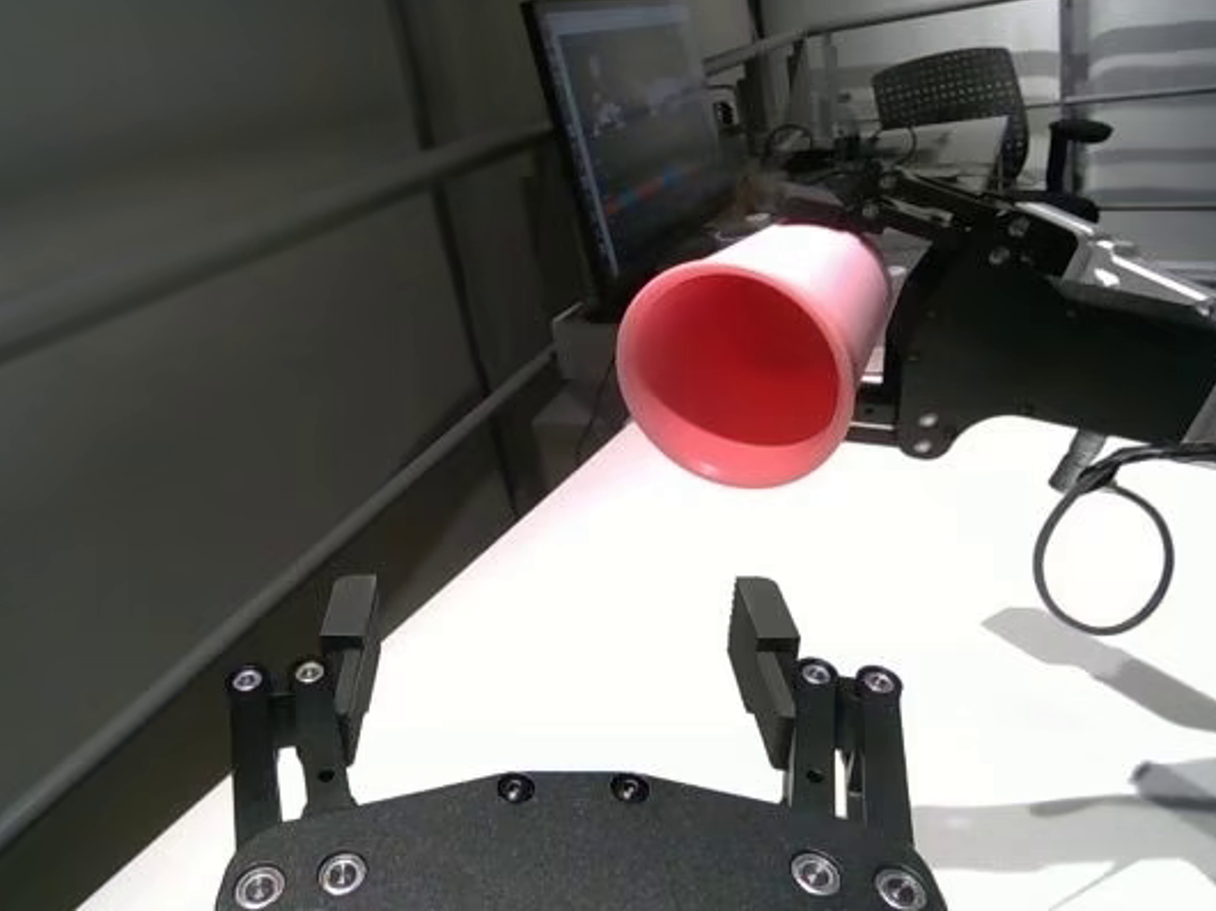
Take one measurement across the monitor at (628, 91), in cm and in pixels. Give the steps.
True size ≈ 34.5 cm
Edge pixels: (604, 1), (669, 245)
Size in the image = √((669 − 604)² + (245 − 1)²) = 253 px
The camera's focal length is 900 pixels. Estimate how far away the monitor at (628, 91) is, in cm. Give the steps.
Depth = focal length × true size ÷ size in the image = 900 × 34.5 ÷ 253 = 122.7 cm
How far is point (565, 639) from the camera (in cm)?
54.4
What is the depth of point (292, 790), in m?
0.469
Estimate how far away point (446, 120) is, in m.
1.515
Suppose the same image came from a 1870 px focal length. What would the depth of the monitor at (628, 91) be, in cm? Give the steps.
Depth = focal length × true size ÷ size in the image = 1870 × 34.5 ÷ 253 = 255.0 cm
